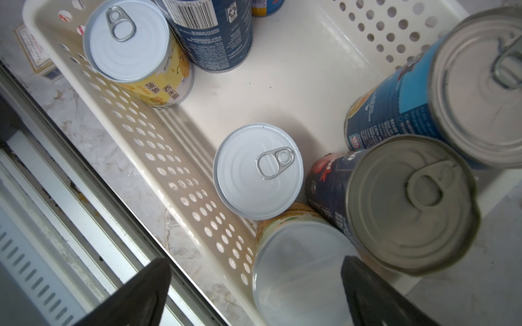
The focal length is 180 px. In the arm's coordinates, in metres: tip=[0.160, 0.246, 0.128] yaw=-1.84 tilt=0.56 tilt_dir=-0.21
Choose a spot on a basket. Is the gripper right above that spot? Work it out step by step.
Basket: at (170, 158)
Spot straight below the gripper: (260, 247)
Error right in the picture ≈ -0.090 m
Error up in the picture ≈ 0.062 m
Picture right, in the arm's axes = (cos(yaw), sin(yaw)) = (cos(-1.84), sin(-1.84)) = (-0.266, -0.964)
Picture up, in the arm's axes = (-sin(yaw), cos(yaw)) = (0.964, -0.266)
Move = error right * picture right + error up * picture up = -0.090 * (-0.266, -0.964) + 0.062 * (0.964, -0.266) = (0.084, 0.070) m
New position = tip + move = (0.160, 0.246) + (0.084, 0.070) = (0.244, 0.316) m
Distance to move = sqrt(0.084^2 + 0.070^2) = 0.109 m
Lined up (within 0.02 m)? 0.109 >= 0.02, so no
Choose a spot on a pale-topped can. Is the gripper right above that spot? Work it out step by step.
Pale-topped can: at (300, 270)
Spot straight below the gripper: (260, 247)
Error right in the picture ≈ 0.026 m
Error up in the picture ≈ -0.012 m
Picture right, in the arm's axes = (cos(yaw), sin(yaw)) = (cos(-1.84), sin(-1.84)) = (-0.266, -0.964)
Picture up, in the arm's axes = (-sin(yaw), cos(yaw)) = (0.964, -0.266)
Move = error right * picture right + error up * picture up = 0.026 * (-0.266, -0.964) + (-0.012) * (0.964, -0.266) = (-0.018, -0.022) m
New position = tip + move = (0.160, 0.246) + (-0.018, -0.022) = (0.142, 0.224) m
Distance to move = sqrt((-0.018)^2 + (-0.022)^2) = 0.028 m
Lined up (within 0.02 m)? 0.028 >= 0.02, so no
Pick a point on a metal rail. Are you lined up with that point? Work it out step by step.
Metal rail: at (92, 226)
Spot straight below the gripper: (260, 247)
Error right in the picture ≈ -0.199 m
Error up in the picture ≈ -0.008 m (as if seen from straight overhead; perspective puts the point's pixel above the landing spot)
Picture right, in the arm's axes = (cos(yaw), sin(yaw)) = (cos(-1.84), sin(-1.84)) = (-0.266, -0.964)
Picture up, in the arm's axes = (-sin(yaw), cos(yaw)) = (0.964, -0.266)
Move = error right * picture right + error up * picture up = -0.199 * (-0.266, -0.964) + (-0.008) * (0.964, -0.266) = (0.045, 0.194) m
New position = tip + move = (0.160, 0.246) + (0.045, 0.194) = (0.205, 0.440) m
Distance to move = sqrt(0.045^2 + 0.194^2) = 0.199 m
Lined up (within 0.02 m)? 0.199 >= 0.02, so no
